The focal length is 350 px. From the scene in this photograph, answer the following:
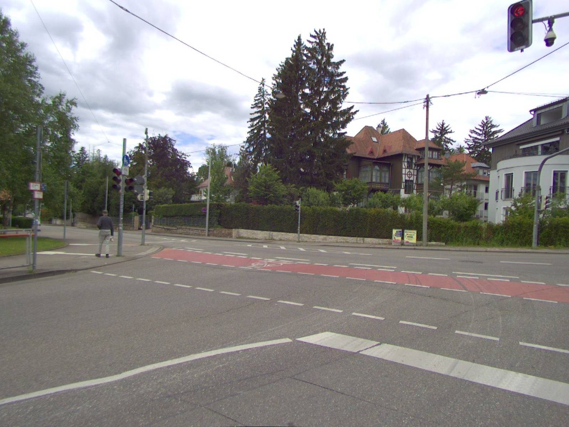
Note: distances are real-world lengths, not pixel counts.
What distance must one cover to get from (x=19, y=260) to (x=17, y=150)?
10225 millimetres

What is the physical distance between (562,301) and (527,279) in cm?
249

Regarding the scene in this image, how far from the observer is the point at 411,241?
24943mm

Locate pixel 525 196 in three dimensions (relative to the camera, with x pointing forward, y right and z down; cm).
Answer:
(2949, 1945, -131)

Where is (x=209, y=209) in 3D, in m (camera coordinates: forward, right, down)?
(34.65, -7.49, -0.38)

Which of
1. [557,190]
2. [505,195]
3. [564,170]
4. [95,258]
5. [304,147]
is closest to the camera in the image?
[95,258]

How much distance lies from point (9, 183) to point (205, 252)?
11.7 metres

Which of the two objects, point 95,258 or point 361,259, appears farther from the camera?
point 361,259

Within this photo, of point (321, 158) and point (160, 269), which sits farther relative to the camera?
point (321, 158)

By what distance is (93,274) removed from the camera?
8629 mm

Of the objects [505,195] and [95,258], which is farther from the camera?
[505,195]

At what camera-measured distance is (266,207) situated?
1246 inches

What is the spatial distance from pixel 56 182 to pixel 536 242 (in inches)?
1165

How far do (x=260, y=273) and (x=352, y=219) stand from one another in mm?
19873

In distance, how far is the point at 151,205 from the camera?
165ft

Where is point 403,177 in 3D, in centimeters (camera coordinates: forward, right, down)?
(5208, 1719, -497)

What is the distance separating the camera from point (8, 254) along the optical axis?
11.4 m

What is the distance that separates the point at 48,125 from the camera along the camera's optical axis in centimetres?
1943

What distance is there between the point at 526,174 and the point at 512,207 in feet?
16.4

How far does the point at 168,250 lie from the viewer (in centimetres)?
1438

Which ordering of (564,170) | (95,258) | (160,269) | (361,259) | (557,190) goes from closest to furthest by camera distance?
(160,269) → (95,258) → (361,259) → (557,190) → (564,170)

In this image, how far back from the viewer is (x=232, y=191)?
64292 millimetres

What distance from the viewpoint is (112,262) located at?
10.7m
